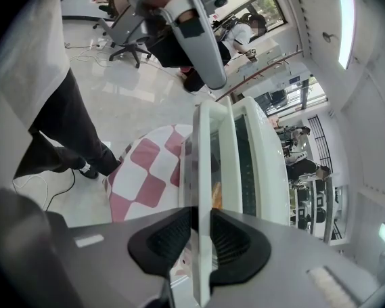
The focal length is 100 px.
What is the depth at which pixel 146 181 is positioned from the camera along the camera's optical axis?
266mm

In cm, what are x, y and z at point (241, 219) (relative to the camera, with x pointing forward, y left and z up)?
(6.8, -3.8, -5.3)

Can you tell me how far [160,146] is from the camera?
0.319m

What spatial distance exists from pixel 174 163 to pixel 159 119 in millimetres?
1018

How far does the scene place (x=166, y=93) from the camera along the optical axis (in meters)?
1.340

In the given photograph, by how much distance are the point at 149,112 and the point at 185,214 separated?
127.1 centimetres

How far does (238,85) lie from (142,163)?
1601mm

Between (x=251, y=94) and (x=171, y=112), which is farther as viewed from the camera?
(x=251, y=94)

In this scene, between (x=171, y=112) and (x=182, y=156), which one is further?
(x=171, y=112)

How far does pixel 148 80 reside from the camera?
121.2 centimetres

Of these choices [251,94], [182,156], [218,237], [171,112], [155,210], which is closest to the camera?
[218,237]

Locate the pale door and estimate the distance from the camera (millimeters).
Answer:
(203,163), 108 millimeters

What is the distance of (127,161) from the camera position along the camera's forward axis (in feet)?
0.824

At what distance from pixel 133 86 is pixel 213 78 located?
57.15 inches

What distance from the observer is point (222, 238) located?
7.0 cm

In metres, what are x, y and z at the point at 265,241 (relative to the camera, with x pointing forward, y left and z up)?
(0.036, -0.038, -0.047)

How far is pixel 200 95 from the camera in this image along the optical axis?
1.789 metres

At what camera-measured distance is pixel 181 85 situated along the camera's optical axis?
156.6cm
